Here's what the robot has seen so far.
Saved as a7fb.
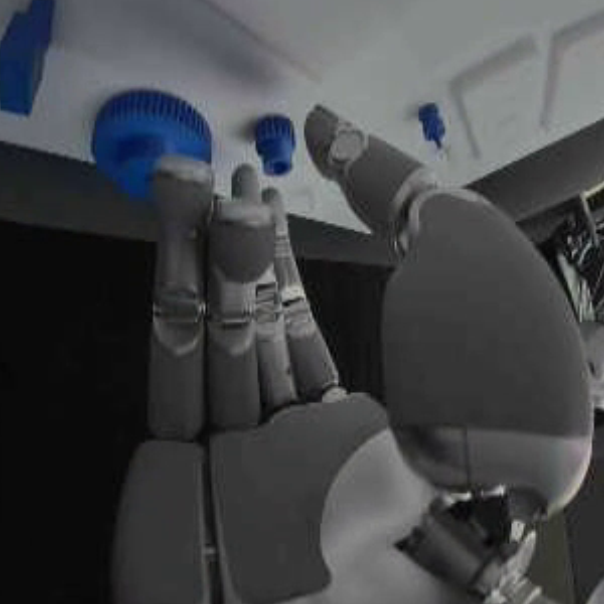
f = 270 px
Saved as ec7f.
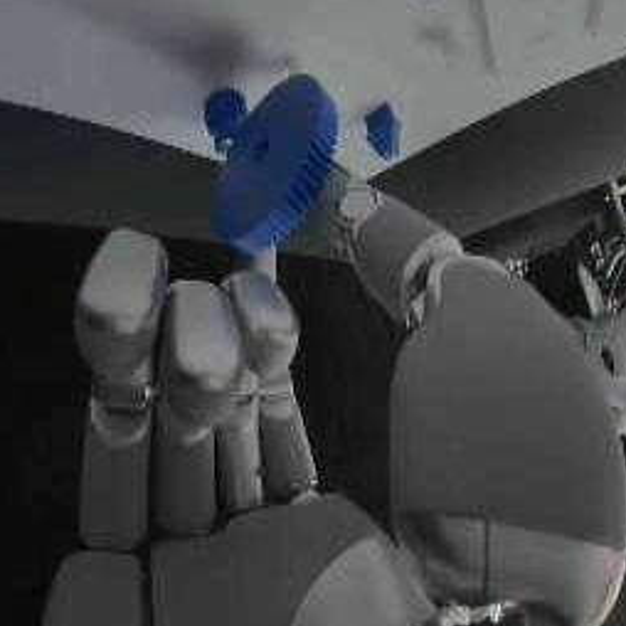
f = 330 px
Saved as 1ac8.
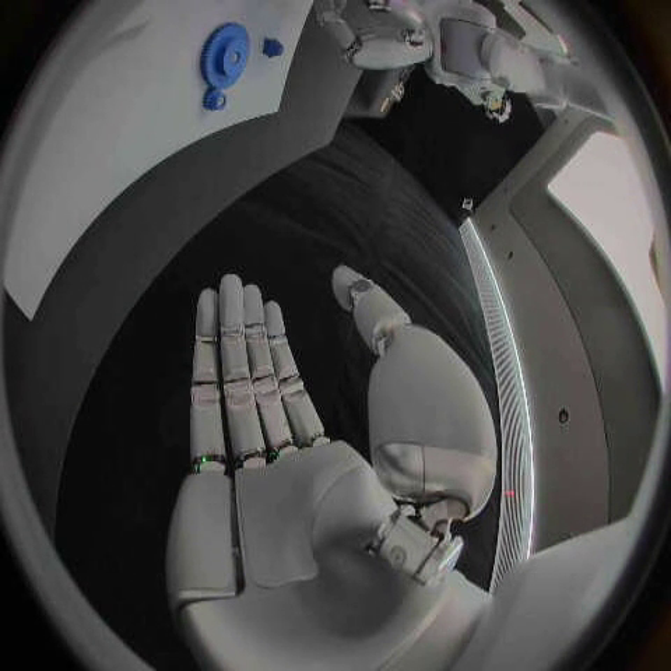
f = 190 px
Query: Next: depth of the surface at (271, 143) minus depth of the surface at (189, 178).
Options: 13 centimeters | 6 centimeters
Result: 13 centimeters
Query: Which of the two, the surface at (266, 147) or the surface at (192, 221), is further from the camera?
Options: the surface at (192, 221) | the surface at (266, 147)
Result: the surface at (266, 147)
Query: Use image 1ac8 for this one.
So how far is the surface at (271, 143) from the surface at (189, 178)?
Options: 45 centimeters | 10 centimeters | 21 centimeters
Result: 21 centimeters
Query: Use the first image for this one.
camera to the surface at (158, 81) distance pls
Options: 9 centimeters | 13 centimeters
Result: 9 centimeters
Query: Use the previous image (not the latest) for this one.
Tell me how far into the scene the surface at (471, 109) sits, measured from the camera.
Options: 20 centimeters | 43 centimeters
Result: 20 centimeters
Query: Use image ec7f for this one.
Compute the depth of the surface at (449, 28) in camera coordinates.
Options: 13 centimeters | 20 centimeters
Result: 13 centimeters
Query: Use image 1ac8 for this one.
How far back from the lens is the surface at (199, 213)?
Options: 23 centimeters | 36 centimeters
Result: 23 centimeters
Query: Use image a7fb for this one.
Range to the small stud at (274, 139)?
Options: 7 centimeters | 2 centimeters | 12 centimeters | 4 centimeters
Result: 12 centimeters
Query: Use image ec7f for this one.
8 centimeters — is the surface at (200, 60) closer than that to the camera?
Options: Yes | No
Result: No
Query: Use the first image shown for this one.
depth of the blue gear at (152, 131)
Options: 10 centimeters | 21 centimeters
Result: 10 centimeters
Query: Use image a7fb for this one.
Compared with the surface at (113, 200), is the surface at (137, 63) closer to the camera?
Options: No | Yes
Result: Yes
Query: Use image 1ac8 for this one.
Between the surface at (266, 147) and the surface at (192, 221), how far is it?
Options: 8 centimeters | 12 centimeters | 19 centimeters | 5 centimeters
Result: 19 centimeters
